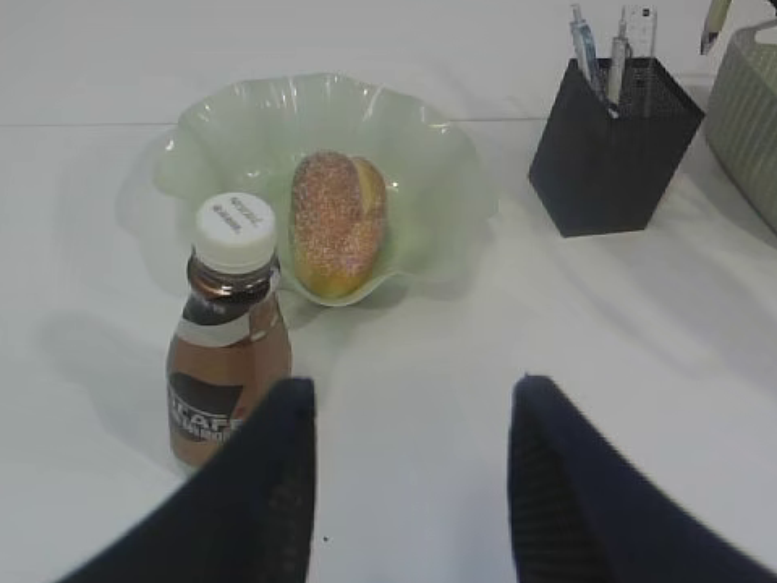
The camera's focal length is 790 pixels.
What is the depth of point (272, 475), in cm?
8.9
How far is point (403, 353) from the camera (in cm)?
48.5
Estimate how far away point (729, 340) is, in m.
0.536
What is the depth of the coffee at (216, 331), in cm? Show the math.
Actual span ≈ 4.8 cm
Edge pixels: (175, 331), (287, 331)
Span in pixels = 287 - 175 = 112 px
Distance = focal length · actual span / span in pixels = 790 · 4.8 / 112 = 33.9 cm
